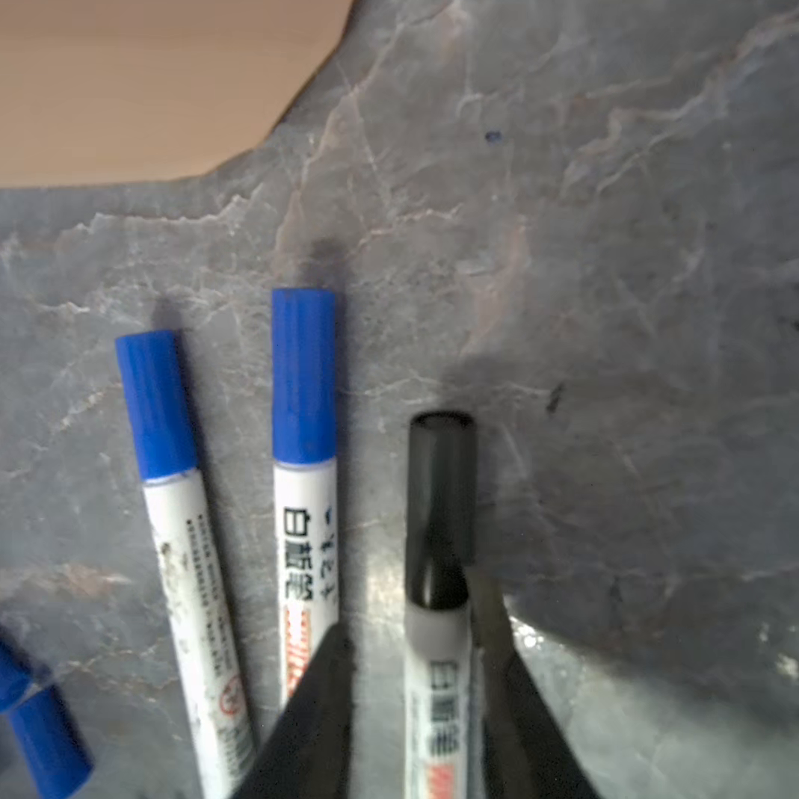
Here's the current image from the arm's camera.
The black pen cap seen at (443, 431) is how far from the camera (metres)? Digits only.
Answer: 0.093
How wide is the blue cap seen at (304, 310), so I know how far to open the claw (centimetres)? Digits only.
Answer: 1.3
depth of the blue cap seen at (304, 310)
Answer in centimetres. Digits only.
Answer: 10.1
